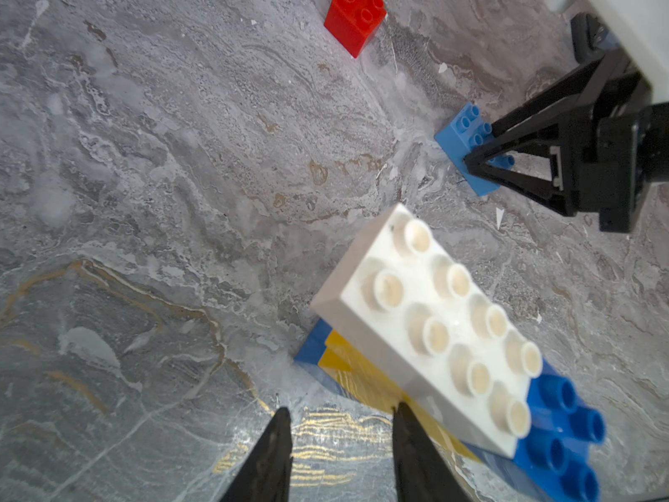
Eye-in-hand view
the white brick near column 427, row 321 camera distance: 7.3 cm
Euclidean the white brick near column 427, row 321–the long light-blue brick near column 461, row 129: 19.1 cm
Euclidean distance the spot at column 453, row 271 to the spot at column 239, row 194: 13.6 cm
